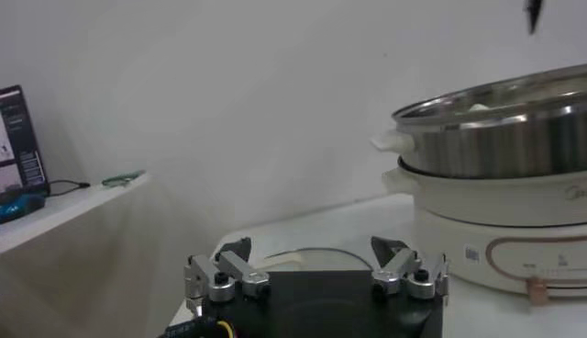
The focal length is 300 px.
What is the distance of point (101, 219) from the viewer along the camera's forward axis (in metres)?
0.788

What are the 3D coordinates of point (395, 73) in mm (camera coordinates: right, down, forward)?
(225, -222, 681)

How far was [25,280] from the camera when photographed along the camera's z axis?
0.834 m

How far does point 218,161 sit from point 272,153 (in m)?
0.135

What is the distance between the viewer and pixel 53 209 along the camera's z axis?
0.476m

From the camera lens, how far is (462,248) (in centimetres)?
35.7

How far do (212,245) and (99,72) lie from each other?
0.501 metres

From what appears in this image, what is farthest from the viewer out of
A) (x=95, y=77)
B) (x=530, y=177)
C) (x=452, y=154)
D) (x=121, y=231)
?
(x=121, y=231)

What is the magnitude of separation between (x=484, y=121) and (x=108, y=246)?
894 millimetres

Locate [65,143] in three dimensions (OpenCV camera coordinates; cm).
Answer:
(-57.6, -7.0, 74.5)

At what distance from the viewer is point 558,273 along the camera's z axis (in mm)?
302

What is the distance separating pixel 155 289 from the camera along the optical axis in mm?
828

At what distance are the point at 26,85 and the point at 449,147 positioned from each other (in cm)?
91.9

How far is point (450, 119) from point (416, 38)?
0.428 m

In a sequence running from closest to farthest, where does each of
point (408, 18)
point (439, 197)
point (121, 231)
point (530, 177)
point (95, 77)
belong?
point (530, 177) → point (439, 197) → point (408, 18) → point (95, 77) → point (121, 231)

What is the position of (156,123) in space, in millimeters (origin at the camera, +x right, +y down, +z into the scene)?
(-339, -117, 727)

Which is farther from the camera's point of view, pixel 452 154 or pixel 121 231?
pixel 121 231

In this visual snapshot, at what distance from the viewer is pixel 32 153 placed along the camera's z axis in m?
0.669

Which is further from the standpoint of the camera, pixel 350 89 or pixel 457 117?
pixel 350 89

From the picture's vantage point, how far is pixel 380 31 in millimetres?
662

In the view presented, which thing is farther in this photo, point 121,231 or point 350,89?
point 121,231

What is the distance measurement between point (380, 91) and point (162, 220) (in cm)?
63.1

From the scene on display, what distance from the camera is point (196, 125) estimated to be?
0.725 meters
